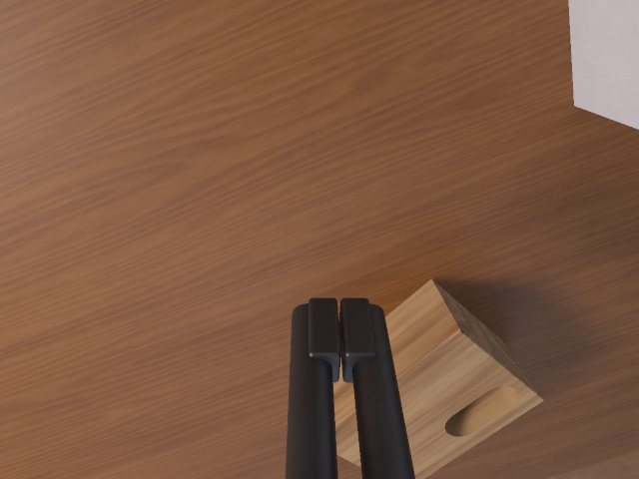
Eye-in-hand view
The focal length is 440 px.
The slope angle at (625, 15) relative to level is 90°.
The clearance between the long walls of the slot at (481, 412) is 1.9 cm.
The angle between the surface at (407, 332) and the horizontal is 90°.
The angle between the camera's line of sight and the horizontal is 60°.
